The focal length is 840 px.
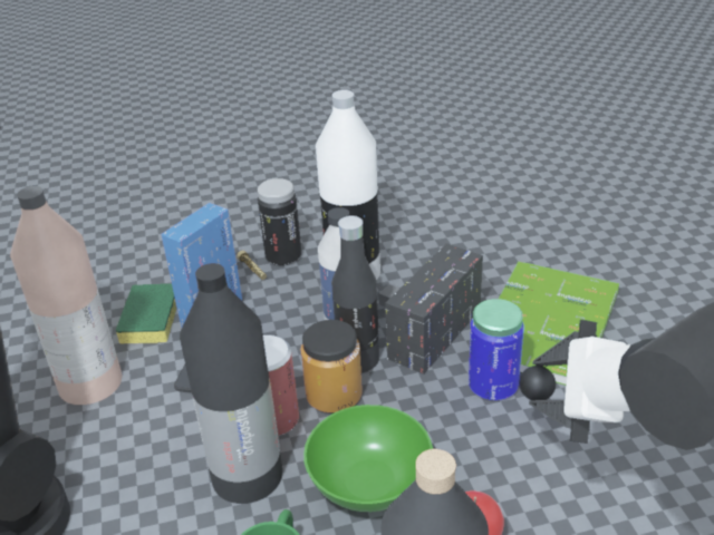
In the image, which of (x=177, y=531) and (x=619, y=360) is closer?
(x=619, y=360)

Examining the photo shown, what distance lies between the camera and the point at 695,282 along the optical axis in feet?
4.277

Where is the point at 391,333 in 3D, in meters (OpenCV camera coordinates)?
(0.047, 0.092, 1.159)

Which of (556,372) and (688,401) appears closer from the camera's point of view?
(688,401)

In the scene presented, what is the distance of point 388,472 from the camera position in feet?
3.354

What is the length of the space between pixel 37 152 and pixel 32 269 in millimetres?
838

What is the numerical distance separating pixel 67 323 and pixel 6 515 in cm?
25.9

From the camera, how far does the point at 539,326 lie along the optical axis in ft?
3.974

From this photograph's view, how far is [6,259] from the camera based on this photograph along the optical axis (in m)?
1.443

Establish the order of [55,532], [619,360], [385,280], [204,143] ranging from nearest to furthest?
[619,360], [55,532], [385,280], [204,143]

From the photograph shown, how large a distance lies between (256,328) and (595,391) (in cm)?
35.0

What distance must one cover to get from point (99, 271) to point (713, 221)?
1045 mm

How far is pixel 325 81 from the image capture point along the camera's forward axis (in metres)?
1.990

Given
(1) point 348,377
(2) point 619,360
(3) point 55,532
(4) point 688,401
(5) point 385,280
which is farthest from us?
(5) point 385,280

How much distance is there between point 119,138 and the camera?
1.796 metres

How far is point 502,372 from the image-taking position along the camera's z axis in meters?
1.082

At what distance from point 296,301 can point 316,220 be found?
235 mm

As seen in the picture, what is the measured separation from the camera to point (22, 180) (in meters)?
1.668

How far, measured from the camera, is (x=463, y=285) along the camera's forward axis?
1184 mm

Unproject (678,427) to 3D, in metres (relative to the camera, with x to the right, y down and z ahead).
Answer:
(0.263, 0.131, 0.687)

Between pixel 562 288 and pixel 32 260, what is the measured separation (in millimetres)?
755

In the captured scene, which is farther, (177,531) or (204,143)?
(204,143)

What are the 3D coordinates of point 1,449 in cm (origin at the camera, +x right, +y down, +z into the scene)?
(-37.3, 19.1, 88.0)
